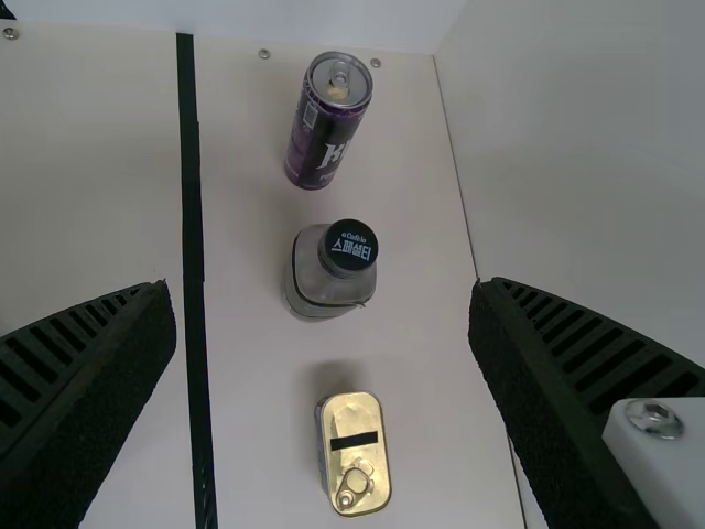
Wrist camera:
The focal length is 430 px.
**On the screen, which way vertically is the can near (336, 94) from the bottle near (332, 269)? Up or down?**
Up.

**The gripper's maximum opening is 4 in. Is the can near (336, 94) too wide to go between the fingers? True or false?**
False.

